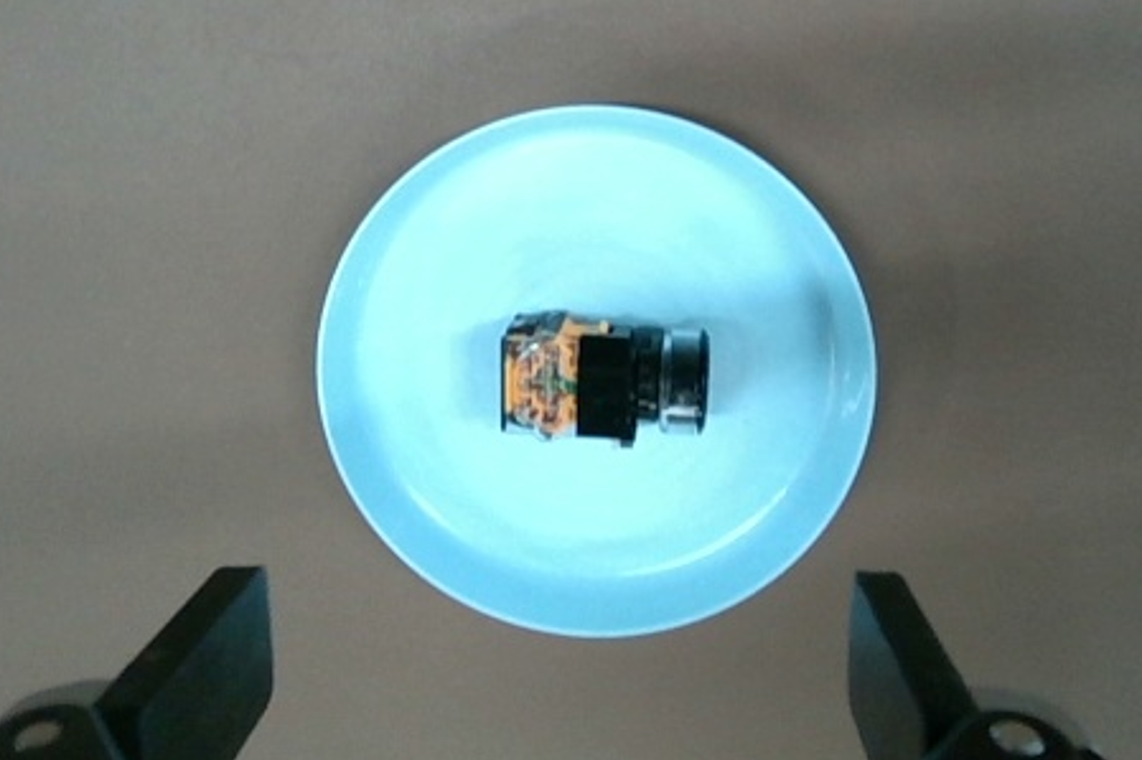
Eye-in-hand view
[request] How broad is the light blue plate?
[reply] About 18.5 cm.
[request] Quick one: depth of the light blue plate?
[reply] About 33.0 cm.
